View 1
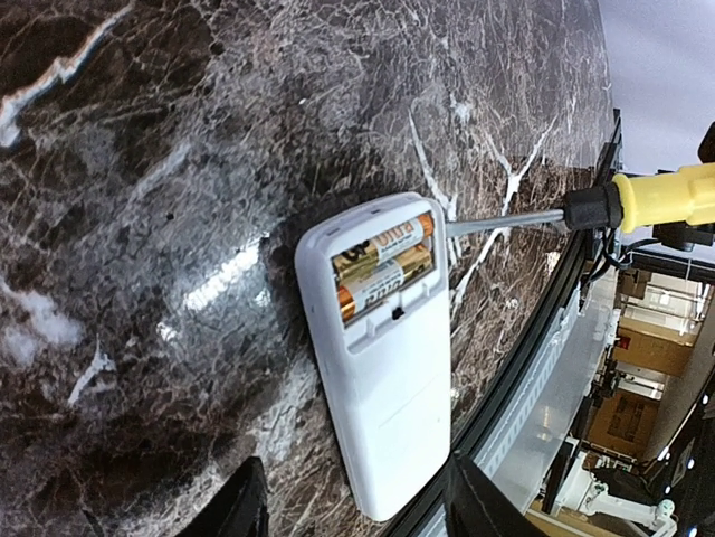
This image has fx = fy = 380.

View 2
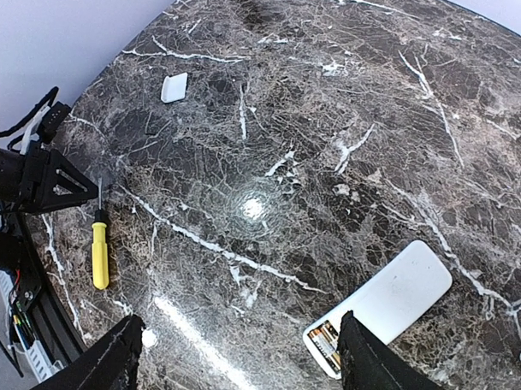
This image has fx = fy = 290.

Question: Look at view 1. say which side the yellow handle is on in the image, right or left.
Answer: right

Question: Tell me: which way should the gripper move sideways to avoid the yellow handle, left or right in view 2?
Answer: right

